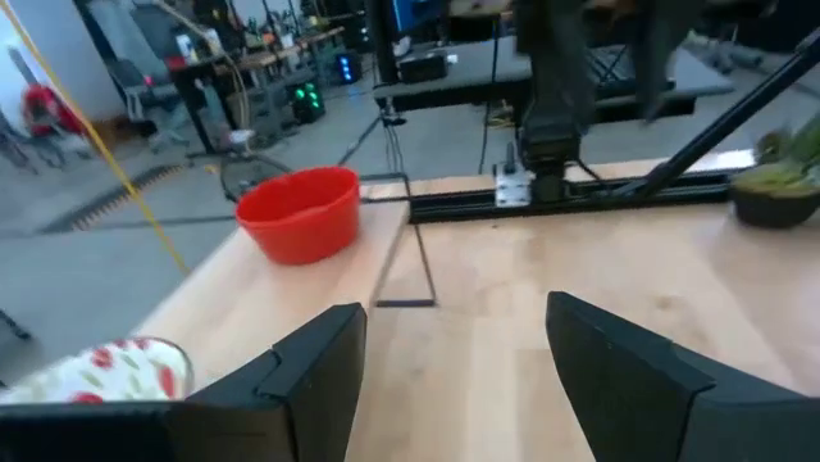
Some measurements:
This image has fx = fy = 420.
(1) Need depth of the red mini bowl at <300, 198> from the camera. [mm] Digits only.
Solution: 438
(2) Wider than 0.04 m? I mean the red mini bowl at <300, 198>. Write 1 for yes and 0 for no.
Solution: 1
